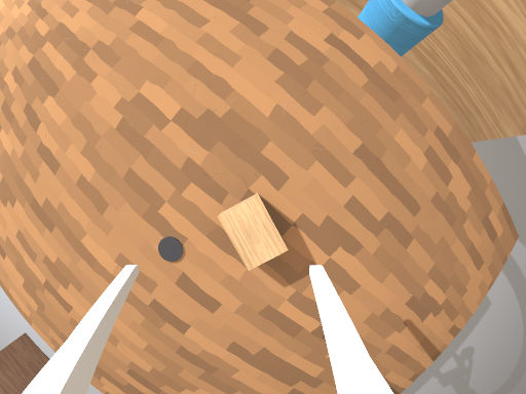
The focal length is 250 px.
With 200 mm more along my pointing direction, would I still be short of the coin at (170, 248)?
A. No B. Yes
A. No

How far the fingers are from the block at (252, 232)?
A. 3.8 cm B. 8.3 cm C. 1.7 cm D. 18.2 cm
B. 8.3 cm

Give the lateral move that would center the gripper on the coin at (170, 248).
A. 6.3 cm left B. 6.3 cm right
A. 6.3 cm left

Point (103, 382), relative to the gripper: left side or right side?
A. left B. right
A. left

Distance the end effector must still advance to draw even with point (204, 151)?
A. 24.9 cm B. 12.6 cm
B. 12.6 cm

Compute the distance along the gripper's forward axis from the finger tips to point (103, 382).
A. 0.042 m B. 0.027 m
B. 0.027 m

